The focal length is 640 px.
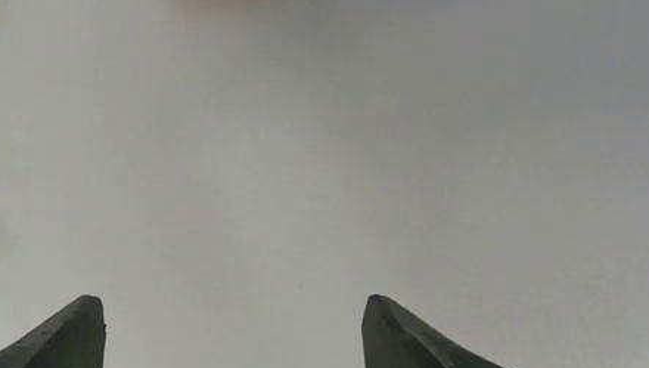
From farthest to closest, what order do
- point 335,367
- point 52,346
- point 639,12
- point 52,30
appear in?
1. point 52,30
2. point 335,367
3. point 639,12
4. point 52,346

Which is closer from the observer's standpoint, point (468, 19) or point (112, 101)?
point (468, 19)

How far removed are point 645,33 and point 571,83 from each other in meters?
0.021

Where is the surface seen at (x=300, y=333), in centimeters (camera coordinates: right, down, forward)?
(-0.9, 5.3, 22.1)

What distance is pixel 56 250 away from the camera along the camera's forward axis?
25.2 cm

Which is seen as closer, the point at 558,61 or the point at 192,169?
the point at 558,61

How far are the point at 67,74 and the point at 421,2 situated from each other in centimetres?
13.6

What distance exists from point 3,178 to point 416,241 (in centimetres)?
17.5

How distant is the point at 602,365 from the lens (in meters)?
0.193

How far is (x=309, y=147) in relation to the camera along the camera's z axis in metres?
0.214

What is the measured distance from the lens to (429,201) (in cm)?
20.4

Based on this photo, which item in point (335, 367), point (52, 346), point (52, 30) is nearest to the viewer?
point (52, 346)

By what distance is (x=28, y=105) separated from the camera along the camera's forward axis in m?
0.250

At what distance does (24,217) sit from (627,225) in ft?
0.729

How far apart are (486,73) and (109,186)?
142 millimetres

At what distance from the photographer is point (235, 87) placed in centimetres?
22.1

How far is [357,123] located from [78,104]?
0.112 metres

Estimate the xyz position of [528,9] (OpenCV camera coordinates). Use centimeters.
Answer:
(5.6, -4.8, 19.1)

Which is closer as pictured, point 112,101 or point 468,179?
point 468,179

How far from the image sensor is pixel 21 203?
25.6cm

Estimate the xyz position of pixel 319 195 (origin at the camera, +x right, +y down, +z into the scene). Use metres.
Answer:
(-0.003, 0.004, 0.215)

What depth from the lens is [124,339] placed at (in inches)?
9.66

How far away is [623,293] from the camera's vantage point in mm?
190
